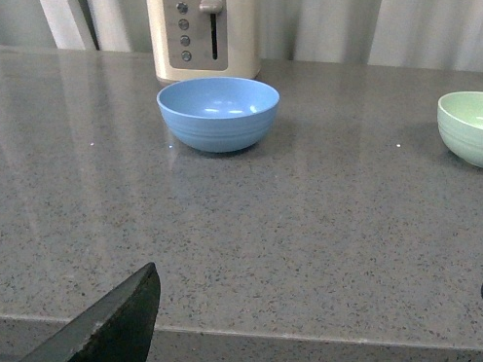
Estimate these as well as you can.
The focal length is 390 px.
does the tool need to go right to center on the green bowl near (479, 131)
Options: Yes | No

Yes

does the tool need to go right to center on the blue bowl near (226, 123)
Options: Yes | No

No

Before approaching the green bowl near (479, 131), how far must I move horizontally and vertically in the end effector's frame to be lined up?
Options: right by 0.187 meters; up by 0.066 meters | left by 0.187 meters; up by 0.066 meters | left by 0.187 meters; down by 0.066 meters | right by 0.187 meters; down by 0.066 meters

right by 0.187 meters; down by 0.066 meters

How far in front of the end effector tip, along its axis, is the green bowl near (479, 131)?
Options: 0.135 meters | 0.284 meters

0.284 meters

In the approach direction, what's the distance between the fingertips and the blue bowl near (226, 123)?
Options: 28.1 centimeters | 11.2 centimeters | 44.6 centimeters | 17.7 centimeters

28.1 centimeters

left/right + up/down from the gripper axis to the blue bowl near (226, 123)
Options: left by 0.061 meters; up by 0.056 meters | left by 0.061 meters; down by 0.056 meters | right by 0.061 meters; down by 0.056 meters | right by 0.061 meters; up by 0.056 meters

left by 0.061 meters; down by 0.056 meters

